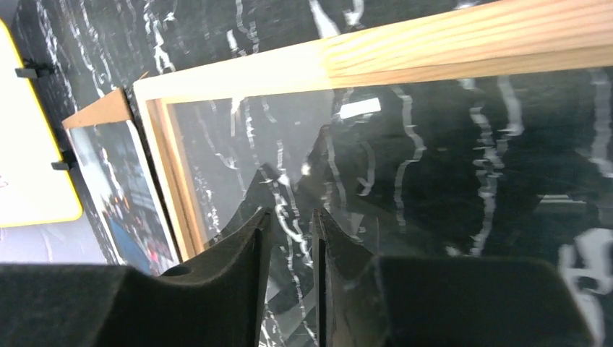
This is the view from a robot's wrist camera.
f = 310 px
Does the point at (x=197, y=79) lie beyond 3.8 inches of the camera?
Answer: yep
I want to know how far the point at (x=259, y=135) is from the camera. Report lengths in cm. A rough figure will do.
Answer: about 19 centimetres
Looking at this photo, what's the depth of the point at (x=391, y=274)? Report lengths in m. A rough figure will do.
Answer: about 0.04 metres
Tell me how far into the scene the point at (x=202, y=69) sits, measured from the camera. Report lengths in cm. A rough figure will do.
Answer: about 18 centimetres
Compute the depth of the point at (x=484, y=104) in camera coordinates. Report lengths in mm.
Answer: about 106 millimetres
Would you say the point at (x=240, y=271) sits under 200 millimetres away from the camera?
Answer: yep
